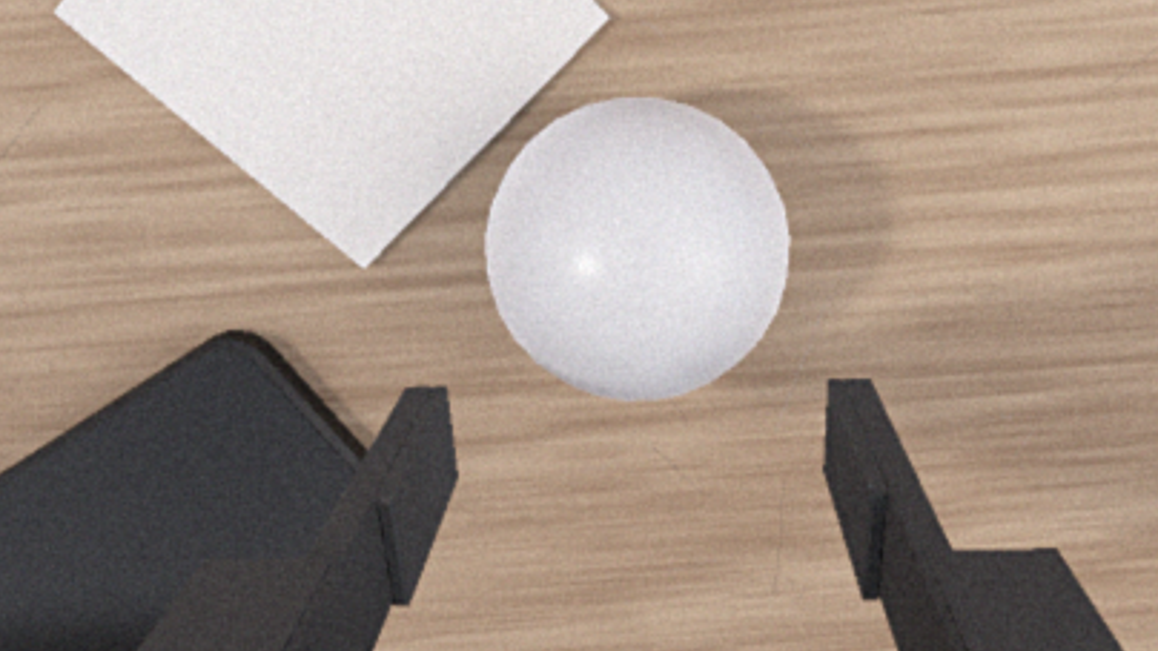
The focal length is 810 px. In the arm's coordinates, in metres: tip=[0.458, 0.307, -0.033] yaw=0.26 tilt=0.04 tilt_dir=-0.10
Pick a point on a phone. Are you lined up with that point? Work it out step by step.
Phone: pixel (101, 537)
Where the gripper would land: (637, 396)
Offset right in the image ≈ -0.134 m
Offset up in the image ≈ -0.059 m
Image right, in the arm's axes = (cos(yaw), sin(yaw)) = (cos(0.26), sin(0.26)) = (0.966, 0.257)
Image up, in the arm's axes = (-sin(yaw), cos(yaw)) = (-0.257, 0.966)
Move = offset right × image right + offset up × image up = -0.134 × (0.966, 0.257) + (-0.059) × (-0.257, 0.966) = (-0.114, -0.091) m
New position = tip + move = (0.458, 0.307) + (-0.114, -0.091) = (0.344, 0.216) m
Distance to move = √((-0.114)² + (-0.091)²) = 0.146 m
Lined up (within 0.02 m)? 0.146 ≥ 0.02, so no
